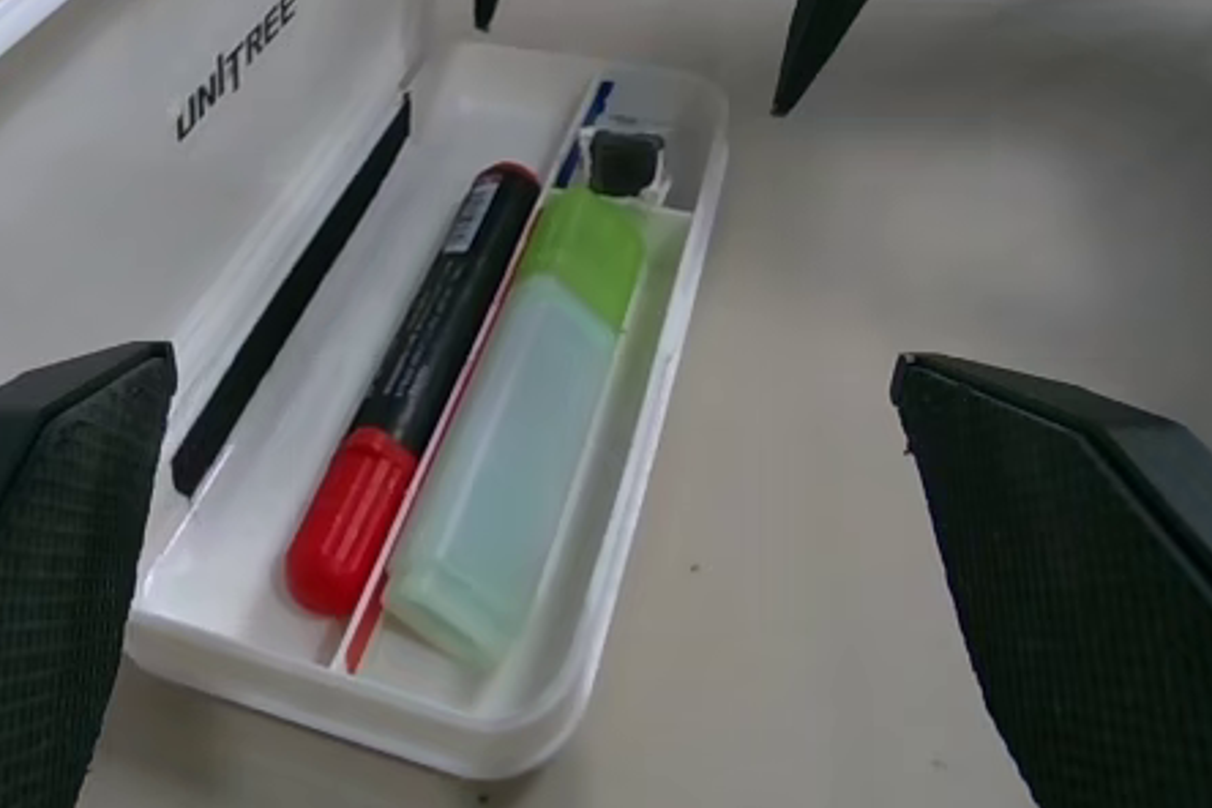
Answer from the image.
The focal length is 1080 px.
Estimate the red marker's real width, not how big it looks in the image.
1.6 cm.
